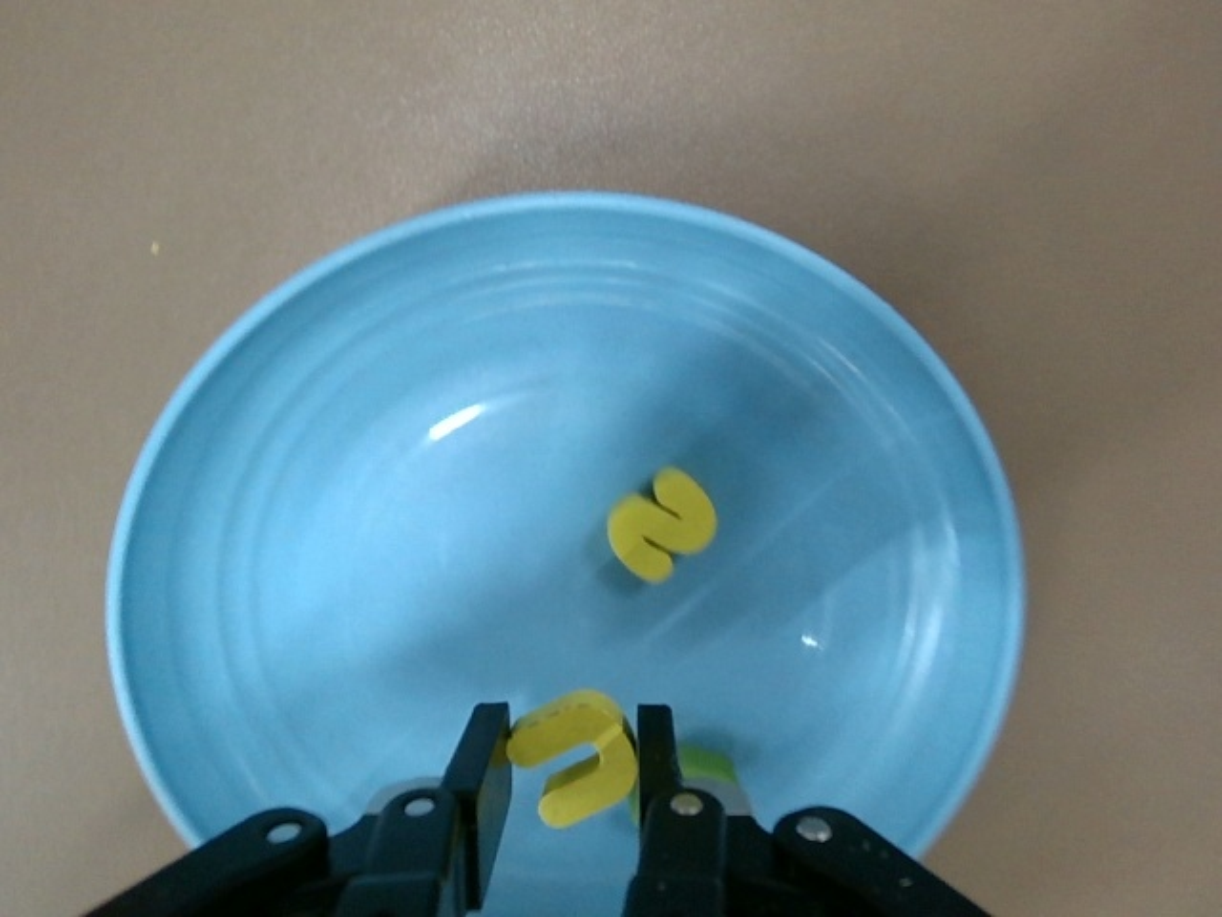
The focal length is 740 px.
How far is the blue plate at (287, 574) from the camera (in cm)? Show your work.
Physical size: about 18.6 cm
Opposite edges: (118, 517), (1015, 527)
Size in pixels = sqrt((1015 - 118)^2 + (527 - 517)^2) = 897 px
Distance from the camera = focal length * physical size / size in pixels = 740 * 18.6 / 897 = 15.3 cm
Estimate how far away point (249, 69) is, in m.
0.148
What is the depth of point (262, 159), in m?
0.153
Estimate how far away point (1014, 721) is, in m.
0.201
